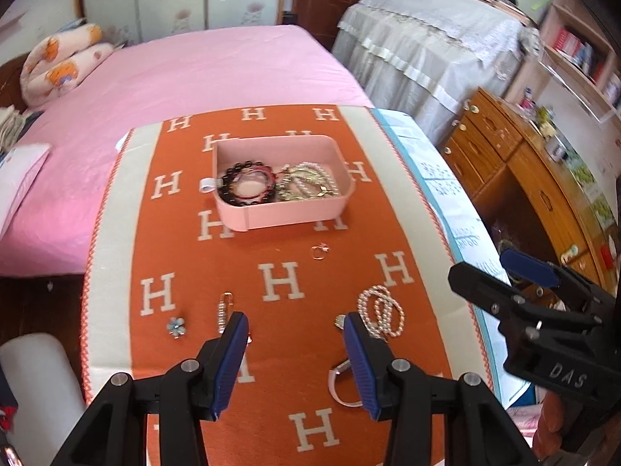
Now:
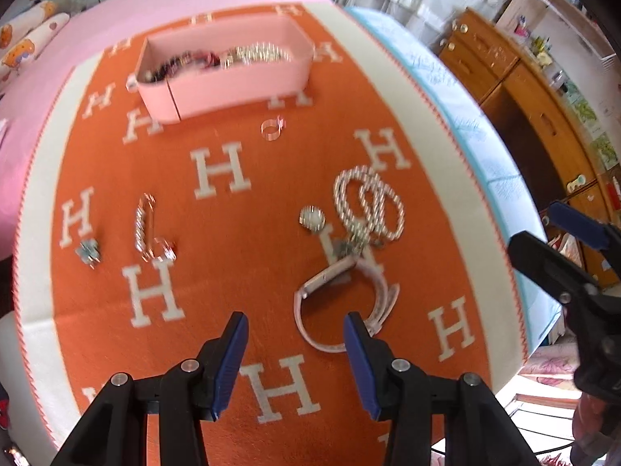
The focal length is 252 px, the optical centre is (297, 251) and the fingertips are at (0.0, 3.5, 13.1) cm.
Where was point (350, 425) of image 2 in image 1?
[359, 454]
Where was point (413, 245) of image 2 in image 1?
[409, 340]
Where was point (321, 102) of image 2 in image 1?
[353, 226]
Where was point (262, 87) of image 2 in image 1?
[311, 215]
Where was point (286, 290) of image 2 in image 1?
[325, 368]
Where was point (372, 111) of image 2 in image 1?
[390, 234]
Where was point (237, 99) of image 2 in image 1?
[293, 222]
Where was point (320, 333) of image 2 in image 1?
[345, 394]
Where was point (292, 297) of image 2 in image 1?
[327, 372]
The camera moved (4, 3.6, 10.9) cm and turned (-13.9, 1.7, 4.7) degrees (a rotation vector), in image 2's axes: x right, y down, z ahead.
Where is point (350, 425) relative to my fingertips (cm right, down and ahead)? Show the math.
In image 1: (359, 454)
Lens distortion: too large to triangulate
Depth by eye ≈ 16.7 cm
Right of the camera ≈ 4.4 cm
Down from the camera ≈ 14.4 cm
Offset = (right, down, depth) - fingertips = (4.4, 14.4, 16.7) - (0.0, 3.5, 13.1) = (4.4, 10.9, 3.6) cm
Between the fingers? no
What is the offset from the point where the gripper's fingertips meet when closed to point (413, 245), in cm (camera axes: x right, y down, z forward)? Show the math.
In image 1: (409, 340)
Lens distortion: too large to triangulate
Depth by eye ≈ 21.4 cm
Right of the camera ≈ 10.7 cm
Down from the camera ≈ -0.5 cm
Offset = (right, down, depth) - fingertips = (10.7, -0.5, 21.4) - (0.0, 3.5, 13.1) = (10.7, -4.0, 8.3) cm
Between the fingers? no
